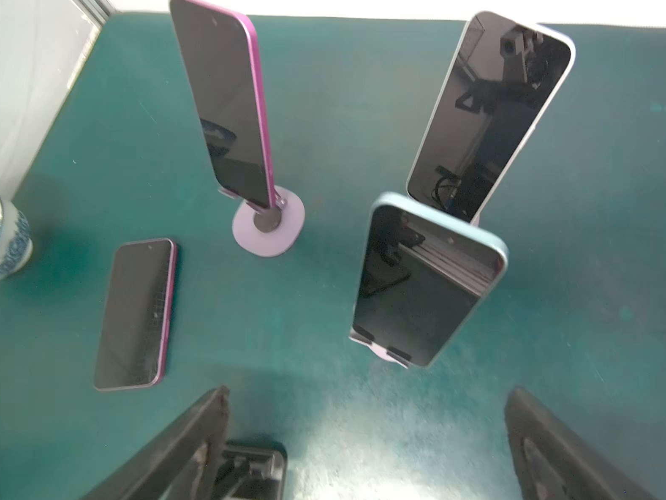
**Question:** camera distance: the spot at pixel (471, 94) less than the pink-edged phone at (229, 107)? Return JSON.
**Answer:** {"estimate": true}

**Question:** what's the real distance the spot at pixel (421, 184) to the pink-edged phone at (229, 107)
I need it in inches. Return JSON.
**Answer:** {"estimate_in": 6.8}

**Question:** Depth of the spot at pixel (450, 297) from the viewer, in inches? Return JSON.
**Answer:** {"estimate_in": 6.4}

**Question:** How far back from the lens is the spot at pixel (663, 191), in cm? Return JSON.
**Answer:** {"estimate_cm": 28.0}

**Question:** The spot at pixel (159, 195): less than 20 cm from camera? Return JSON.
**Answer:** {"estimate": false}

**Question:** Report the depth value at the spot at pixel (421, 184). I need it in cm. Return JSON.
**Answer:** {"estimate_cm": 26.1}

